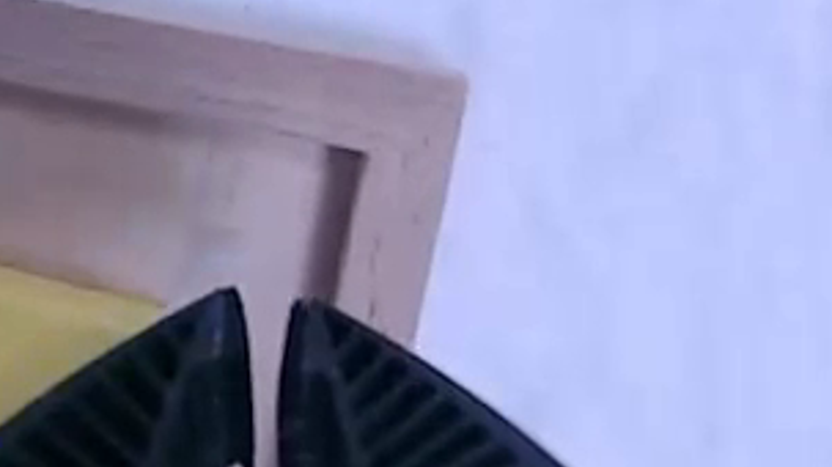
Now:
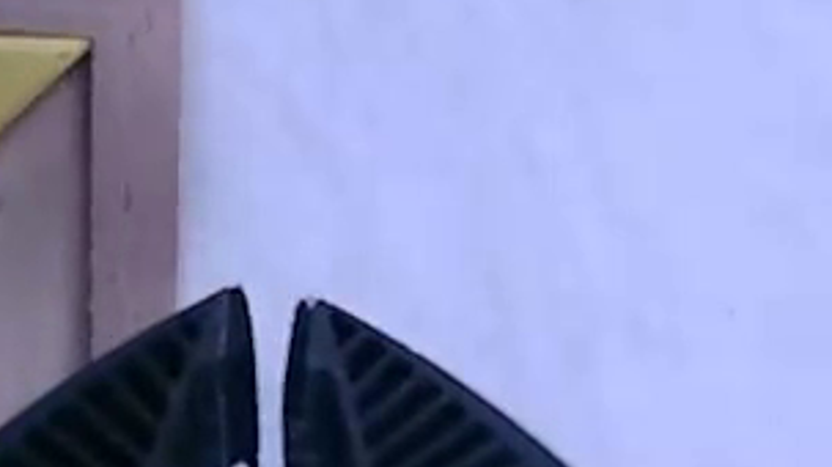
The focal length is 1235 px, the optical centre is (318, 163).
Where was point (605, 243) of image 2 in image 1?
[813, 373]
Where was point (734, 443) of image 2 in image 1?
out of view
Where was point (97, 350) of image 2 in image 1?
hidden
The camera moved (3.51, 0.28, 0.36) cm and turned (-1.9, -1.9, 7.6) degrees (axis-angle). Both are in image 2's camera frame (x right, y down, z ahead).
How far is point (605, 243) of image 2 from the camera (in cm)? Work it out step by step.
In image 1: (813, 373)
Lens distortion: small
With the camera's turn undone = (813, 373) rotated by (1.9, 1.9, -7.6) degrees = (880, 263)
Parallax in x = 880 - 605 = 275 px
Pixels from centre = 880 - 318 = 562 px
Depth = (focal length × move right - pixels from centre × move ahead) / parallax = (1235 × 3.51 - 562 × 0.36) / 275 = (4334.85 - 202.32) / 275 = 4132.53 / 275 = 15.0 cm
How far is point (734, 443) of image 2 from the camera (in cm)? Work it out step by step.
In image 1: out of view, so can't triangulate
Depth by eye ≈ 15.9 cm
